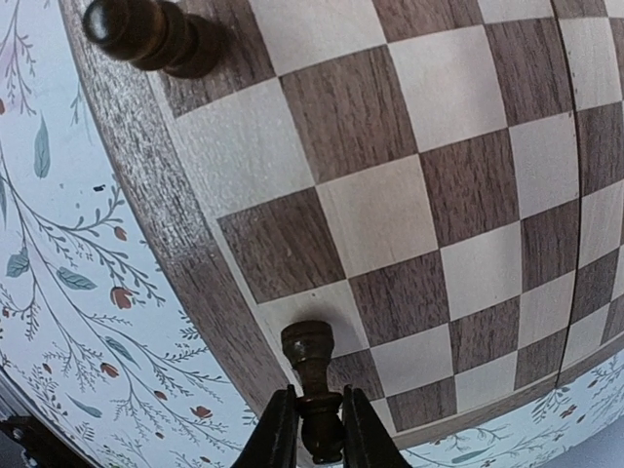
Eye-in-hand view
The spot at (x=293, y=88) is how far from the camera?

Roughly 79 millimeters.

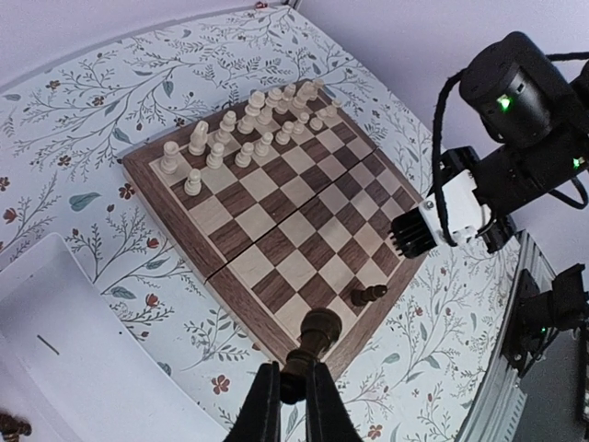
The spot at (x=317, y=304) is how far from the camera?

Roughly 279 millimeters.

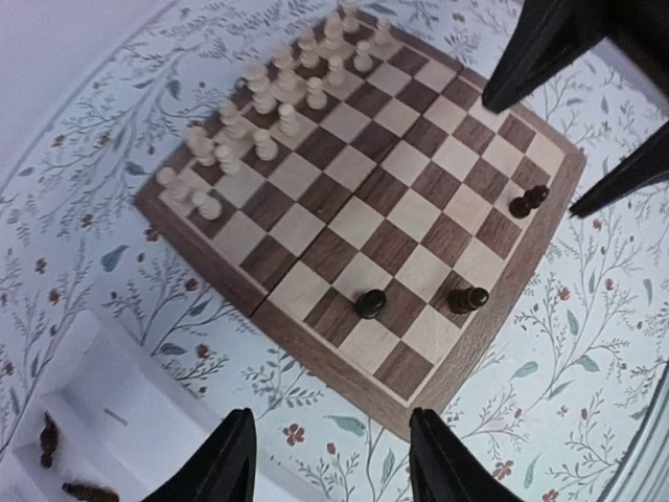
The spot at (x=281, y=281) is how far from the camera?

Roughly 241 millimeters.

